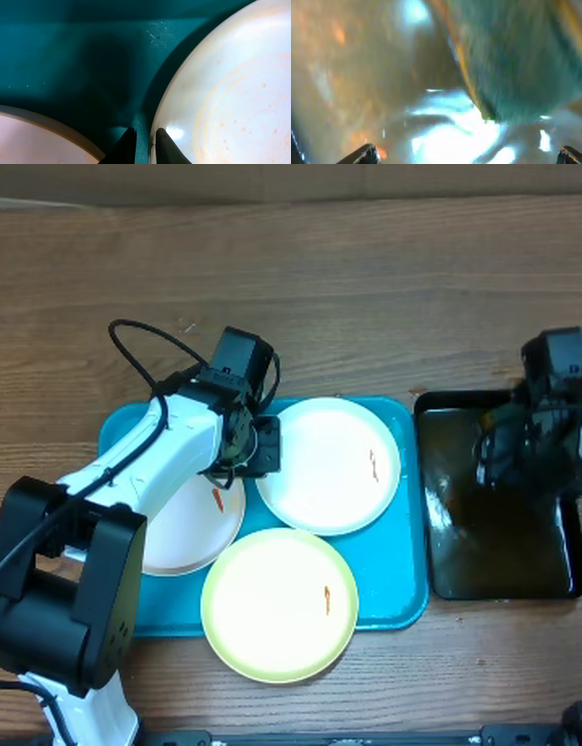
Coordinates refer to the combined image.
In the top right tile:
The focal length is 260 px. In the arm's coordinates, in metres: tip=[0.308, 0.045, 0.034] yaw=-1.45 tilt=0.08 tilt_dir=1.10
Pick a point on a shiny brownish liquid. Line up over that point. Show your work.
Shiny brownish liquid: pixel (332, 39)
Spot straight below the gripper: (471, 102)
Offset right in the image ≈ -0.069 m
Offset up in the image ≈ 0.031 m
Image right, in the arm's axes = (cos(yaw), sin(yaw)) = (cos(-1.45), sin(-1.45)) = (0.121, -0.993)
Image up, in the arm's axes = (-sin(yaw), cos(yaw)) = (0.993, 0.121)
Move = offset right × image right + offset up × image up = -0.069 × (0.121, -0.993) + 0.031 × (0.993, 0.121) = (0.022, 0.072) m
Goal = tip + move = (0.308, 0.045) + (0.022, 0.072) = (0.330, 0.117) m
Distance to move = √(0.022² + 0.072²) = 0.075 m
Lined up already (within 0.02 m)? 0.075 ≥ 0.02, so no
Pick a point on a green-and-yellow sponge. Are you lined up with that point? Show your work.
Green-and-yellow sponge: pixel (508, 24)
Spot straight below the gripper: (471, 102)
Offset right in the image ≈ 0.016 m
Offset up in the image ≈ 0.040 m
Image right, in the arm's axes = (cos(yaw), sin(yaw)) = (cos(-1.45), sin(-1.45)) = (0.121, -0.993)
Image up, in the arm's axes = (-sin(yaw), cos(yaw)) = (0.993, 0.121)
Move = offset right × image right + offset up × image up = 0.016 × (0.121, -0.993) + 0.040 × (0.993, 0.121) = (0.042, -0.011) m
Goal = tip + move = (0.308, 0.045) + (0.042, -0.011) = (0.350, 0.034) m
Distance to move = √(0.042² + (-0.011)²) = 0.043 m
Lined up (within 0.02 m)? 0.043 ≥ 0.02, so no
